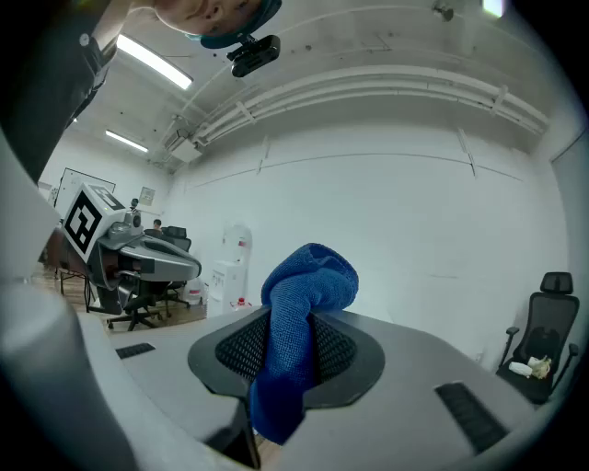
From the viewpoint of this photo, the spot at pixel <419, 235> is 90.7 cm away.
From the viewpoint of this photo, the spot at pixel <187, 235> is 248.9 cm away.
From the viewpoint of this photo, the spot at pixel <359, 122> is 127.6 cm away.
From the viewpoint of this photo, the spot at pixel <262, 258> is 153.6 cm away.
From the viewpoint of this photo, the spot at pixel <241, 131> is 228.1 cm away.
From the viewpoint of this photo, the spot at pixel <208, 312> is 143.1 cm away.
